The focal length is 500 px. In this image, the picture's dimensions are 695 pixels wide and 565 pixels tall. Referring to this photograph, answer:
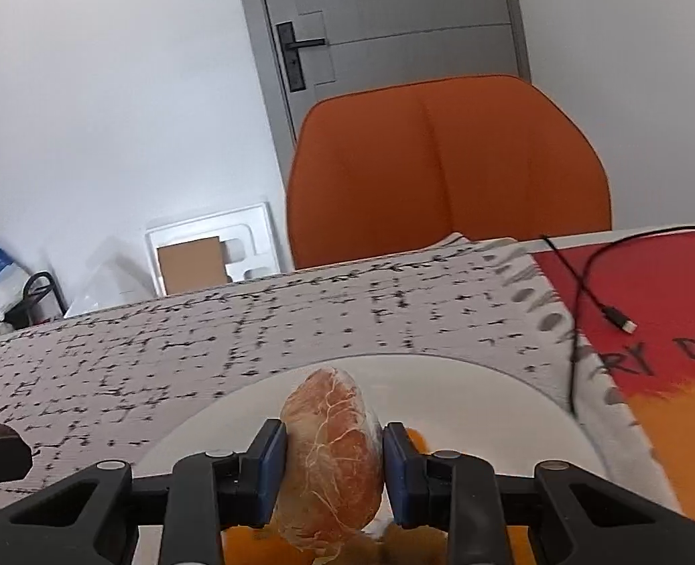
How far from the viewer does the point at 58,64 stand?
147.1cm

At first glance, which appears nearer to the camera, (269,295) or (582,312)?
(582,312)

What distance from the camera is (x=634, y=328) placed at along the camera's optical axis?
302mm

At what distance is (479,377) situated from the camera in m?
0.23

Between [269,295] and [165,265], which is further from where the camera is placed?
[165,265]

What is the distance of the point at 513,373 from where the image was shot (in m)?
0.28

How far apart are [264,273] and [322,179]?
3.686 feet

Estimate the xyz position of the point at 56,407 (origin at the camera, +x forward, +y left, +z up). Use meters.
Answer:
(0.333, 0.226, -0.094)

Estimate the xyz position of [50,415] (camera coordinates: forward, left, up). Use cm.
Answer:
(32.2, 22.6, -9.8)

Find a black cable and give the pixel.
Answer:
[612,316]

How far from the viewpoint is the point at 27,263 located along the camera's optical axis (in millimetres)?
1759

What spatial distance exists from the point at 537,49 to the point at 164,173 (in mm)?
1317

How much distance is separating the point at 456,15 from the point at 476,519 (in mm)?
1689

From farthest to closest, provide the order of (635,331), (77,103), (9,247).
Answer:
(9,247), (77,103), (635,331)

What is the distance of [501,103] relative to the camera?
0.71m

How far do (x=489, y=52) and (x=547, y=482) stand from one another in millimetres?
1682

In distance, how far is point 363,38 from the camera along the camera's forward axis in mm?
1478

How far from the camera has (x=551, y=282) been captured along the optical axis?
1.190 feet

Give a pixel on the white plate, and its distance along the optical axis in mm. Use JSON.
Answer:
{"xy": [511, 406], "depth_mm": 210}
